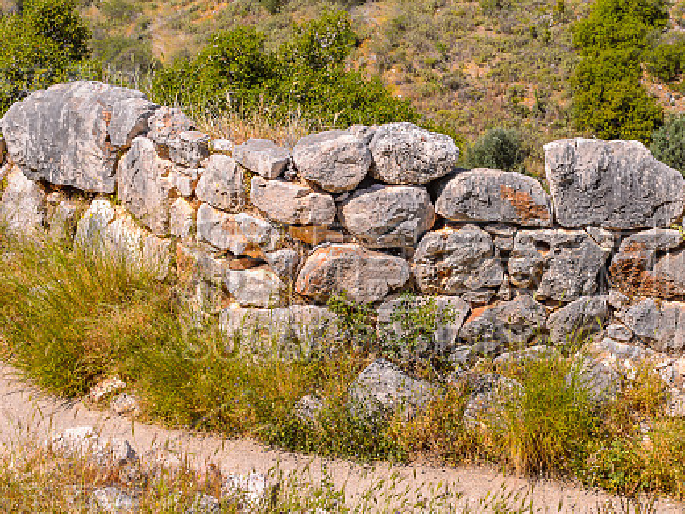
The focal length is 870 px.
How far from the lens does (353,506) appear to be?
476 cm

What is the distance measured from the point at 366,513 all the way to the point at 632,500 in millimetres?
1682

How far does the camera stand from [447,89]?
87.2 feet

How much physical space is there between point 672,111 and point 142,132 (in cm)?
2132

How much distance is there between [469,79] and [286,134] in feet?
69.8

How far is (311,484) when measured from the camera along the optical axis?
4828mm

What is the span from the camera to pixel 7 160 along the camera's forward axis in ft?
25.1

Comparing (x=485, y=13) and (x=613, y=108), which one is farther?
(x=485, y=13)

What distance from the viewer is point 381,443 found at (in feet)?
17.9

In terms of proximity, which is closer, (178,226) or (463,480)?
(463,480)

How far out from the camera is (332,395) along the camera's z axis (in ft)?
18.5

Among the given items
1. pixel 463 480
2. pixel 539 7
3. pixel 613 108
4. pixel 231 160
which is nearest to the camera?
pixel 463 480

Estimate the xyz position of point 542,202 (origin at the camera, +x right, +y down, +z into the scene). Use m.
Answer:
(1.35, -0.37, 5.81)

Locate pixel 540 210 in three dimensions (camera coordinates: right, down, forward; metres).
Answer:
(1.34, -0.32, 5.81)

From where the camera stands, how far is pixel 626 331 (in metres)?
5.88

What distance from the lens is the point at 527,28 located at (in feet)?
95.6

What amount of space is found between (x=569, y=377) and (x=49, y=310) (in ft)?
11.9

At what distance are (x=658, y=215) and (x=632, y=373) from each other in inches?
42.8

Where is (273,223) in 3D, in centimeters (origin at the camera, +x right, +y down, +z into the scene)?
(-47, -23, 609)

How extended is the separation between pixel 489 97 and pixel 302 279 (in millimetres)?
21200

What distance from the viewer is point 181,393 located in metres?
5.77

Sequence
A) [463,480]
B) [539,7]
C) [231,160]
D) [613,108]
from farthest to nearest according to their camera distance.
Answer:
[539,7]
[613,108]
[231,160]
[463,480]

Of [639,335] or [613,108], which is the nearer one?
[639,335]
